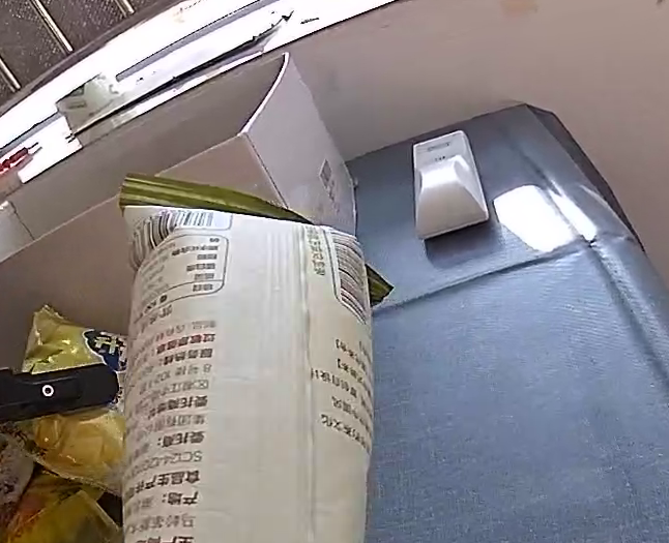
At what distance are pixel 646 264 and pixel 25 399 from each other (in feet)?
0.96

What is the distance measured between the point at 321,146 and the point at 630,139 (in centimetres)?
31.1

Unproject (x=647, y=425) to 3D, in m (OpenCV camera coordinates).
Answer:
(0.120, 0.051, 0.215)

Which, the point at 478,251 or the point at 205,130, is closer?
the point at 478,251

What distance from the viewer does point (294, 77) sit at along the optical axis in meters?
0.42

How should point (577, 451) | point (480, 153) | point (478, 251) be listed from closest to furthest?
point (577, 451) < point (478, 251) < point (480, 153)

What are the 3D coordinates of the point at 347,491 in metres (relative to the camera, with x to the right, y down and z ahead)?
(0.002, 0.033, 0.092)

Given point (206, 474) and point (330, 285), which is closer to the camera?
point (206, 474)

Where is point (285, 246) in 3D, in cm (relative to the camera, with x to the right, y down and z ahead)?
(-0.9, -0.4, 11.4)

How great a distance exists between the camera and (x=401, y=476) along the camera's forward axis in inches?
9.63

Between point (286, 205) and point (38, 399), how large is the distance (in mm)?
150

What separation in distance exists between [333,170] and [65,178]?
23.8cm

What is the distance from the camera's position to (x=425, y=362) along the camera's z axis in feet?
0.98

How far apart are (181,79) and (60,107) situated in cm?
30.0

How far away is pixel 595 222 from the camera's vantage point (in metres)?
0.34

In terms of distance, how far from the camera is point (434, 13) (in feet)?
1.69

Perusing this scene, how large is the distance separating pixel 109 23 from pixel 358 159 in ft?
2.08

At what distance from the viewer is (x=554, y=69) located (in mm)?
527

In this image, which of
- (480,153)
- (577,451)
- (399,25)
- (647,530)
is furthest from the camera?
(399,25)

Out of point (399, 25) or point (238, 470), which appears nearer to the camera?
point (238, 470)

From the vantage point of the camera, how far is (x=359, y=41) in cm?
53.0

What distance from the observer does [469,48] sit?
0.53m

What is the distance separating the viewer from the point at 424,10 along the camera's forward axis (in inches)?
20.19
